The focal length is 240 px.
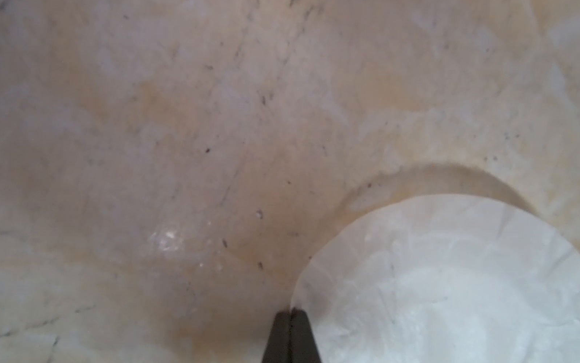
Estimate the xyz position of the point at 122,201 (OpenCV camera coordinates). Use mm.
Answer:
(-59, 6, 86)

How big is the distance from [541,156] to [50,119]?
179mm

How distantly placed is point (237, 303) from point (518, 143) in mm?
123

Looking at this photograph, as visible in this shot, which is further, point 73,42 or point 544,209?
point 544,209

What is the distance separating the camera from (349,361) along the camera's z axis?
0.330 ft

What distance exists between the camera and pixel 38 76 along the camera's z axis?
0.259 ft

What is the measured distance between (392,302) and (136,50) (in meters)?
0.126

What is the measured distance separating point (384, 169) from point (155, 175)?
8.3 cm

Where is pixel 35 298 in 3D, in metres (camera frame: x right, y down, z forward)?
(-0.092, 0.039, 0.087)

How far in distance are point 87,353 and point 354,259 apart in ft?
0.349

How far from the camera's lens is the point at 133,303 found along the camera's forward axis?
0.297ft

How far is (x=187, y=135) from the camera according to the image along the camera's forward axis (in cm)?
8.5

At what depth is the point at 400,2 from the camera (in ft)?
0.280

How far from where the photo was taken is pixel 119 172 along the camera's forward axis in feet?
0.277

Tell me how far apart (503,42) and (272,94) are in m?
0.086

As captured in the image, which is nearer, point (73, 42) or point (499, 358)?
point (73, 42)

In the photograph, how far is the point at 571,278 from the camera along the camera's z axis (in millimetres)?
100

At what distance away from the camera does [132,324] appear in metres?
0.092

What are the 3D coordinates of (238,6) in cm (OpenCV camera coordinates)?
(-1.7, -5.4, 8.1)

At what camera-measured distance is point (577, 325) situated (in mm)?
101
